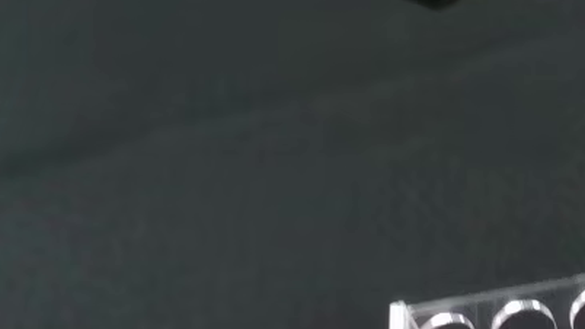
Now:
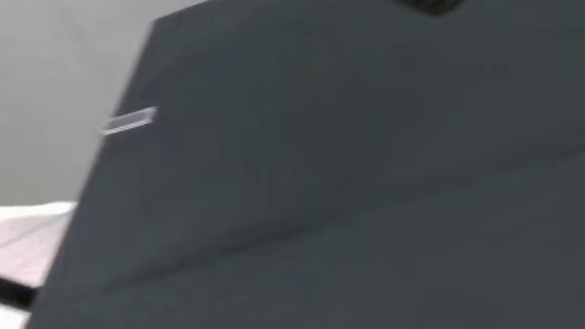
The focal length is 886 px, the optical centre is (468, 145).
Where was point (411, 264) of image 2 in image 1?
[197, 193]
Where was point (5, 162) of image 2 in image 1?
out of view
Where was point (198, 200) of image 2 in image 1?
out of view
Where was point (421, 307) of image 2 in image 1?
[199, 244]
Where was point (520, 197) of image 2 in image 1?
[330, 120]
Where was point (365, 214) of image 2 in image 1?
[156, 136]
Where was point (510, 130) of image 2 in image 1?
[332, 45]
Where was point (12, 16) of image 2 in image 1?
out of view
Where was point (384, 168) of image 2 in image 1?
[187, 84]
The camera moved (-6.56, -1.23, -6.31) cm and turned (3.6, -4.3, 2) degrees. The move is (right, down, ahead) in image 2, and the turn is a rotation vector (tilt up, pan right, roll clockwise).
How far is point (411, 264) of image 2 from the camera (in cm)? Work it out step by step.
Match in image 1: (197, 193)
Lens distortion: small
Without the rotation = (197, 193) rotated by (-3.6, 4.3, -2) degrees = (270, 256)
Disparity in x = 270 - 411 = -141 px
Pixels from centre = 270 - 468 = -198 px
Depth = (focal length · move right - pixels from centre · move ahead) / disparity = (886 · (-6.56) - (-198) · (-6.31)) / (-141) = (-5812.16 - 1249.38) / (-141) = -7061.54 / (-141) = 50.1 cm
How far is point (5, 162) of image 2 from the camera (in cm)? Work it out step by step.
Match in image 1: out of view, so can't triangulate
Estimated depth ≈ 154.9 cm
